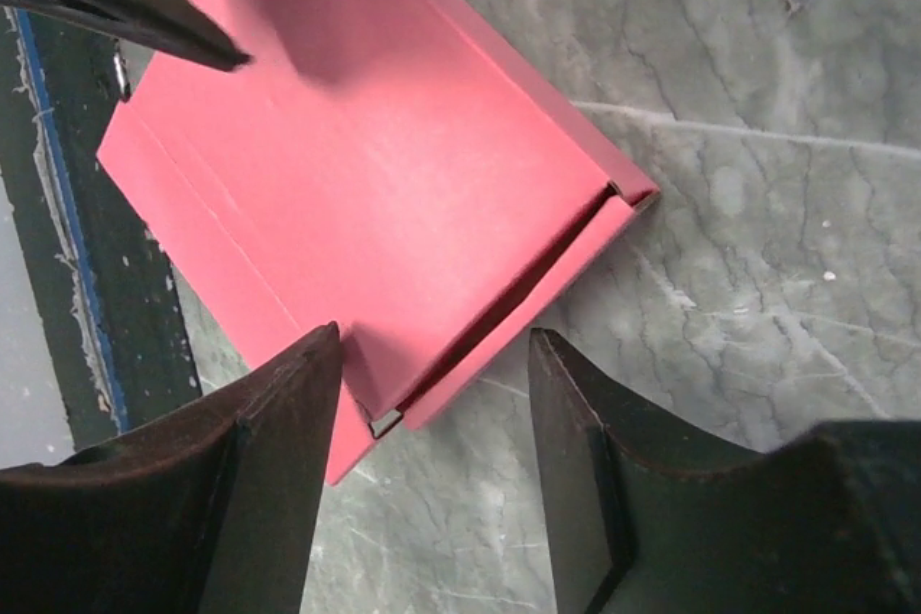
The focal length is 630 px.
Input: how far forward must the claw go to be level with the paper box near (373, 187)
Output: 24 mm.
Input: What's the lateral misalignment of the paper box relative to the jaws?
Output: Roughly 14 mm left.
